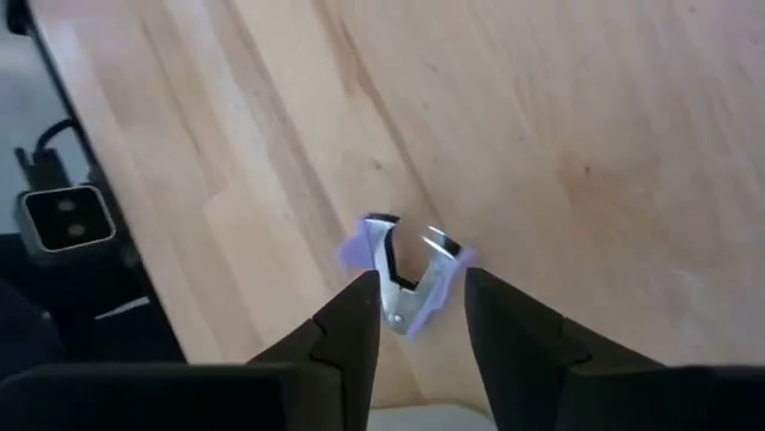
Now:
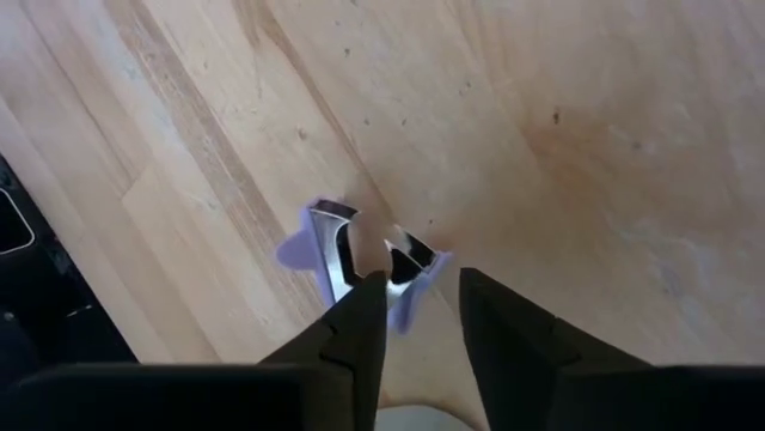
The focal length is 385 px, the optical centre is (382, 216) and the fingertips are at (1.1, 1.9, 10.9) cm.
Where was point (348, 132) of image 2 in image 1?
[418, 166]
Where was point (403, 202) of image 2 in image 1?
[454, 225]
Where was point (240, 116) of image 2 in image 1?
[326, 147]
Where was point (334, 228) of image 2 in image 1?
[382, 234]
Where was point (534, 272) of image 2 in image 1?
[558, 286]
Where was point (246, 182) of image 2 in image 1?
[322, 201]
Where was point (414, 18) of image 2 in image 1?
[483, 88]
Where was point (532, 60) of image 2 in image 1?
[572, 128]
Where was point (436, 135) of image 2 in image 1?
[491, 175]
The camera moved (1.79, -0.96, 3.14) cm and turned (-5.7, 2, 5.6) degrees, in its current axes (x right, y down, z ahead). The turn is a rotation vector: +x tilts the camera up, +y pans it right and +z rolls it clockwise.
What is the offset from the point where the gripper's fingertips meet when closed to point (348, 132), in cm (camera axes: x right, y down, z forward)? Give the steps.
In image 1: (418, 166)
Lens distortion: small
Corrected for the turn = (418, 166) rotated by (5.7, -2, -5.6) degrees = (398, 124)
Shift in x = 398 - 348 = 50 px
Pixels from centre = 398 - 382 = 16 px
Depth = (focal length * move right - pixels from centre * move ahead) / shift = (385 * 1.79 - 16 * 3.14) / 50 = (689.15 - 50.24) / 50 = 638.91 / 50 = 12.8 cm
Right of the camera = (x - centre x) * depth / focal length = (348 - 382) * 12.8 / 385 = -1.1 cm
Down from the camera = (y - centre y) * depth / focal length = (132 - 216) * 12.8 / 385 = -2.8 cm
From the fingertips = (right, down, depth) - fingertips = (-1.1, -2.8, 12.8) - (1.1, 1.9, 10.9) = (-2.2, -4.7, 1.9) cm
Between the fingers? no
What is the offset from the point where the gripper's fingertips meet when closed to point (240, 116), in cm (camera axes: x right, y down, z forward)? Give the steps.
In image 1: (326, 147)
Lens distortion: small
Corrected for the turn = (326, 147) rotated by (5.7, -2, -5.6) degrees = (302, 113)
Shift in x = 302 - 240 = 62 px
Pixels from centre = 302 - 382 = -80 px
Depth = (focal length * move right - pixels from centre * move ahead) / shift = (385 * 1.79 - (-80) * 3.14) / 62 = (689.15 - (-251.2)) / 62 = 940.35 / 62 = 15.2 cm
Right of the camera = (x - centre x) * depth / focal length = (240 - 382) * 15.2 / 385 = -5.6 cm
Down from the camera = (y - centre y) * depth / focal length = (116 - 216) * 15.2 / 385 = -3.9 cm
From the fingertips = (right, down, depth) - fingertips = (-5.6, -3.9, 15.2) - (1.1, 1.9, 10.9) = (-6.7, -5.8, 4.3) cm
Between the fingers? no
